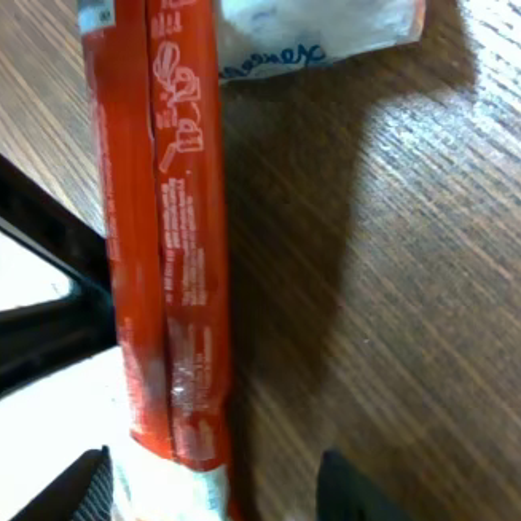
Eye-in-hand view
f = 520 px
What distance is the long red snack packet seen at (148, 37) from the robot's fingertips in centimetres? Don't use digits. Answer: Eight centimetres
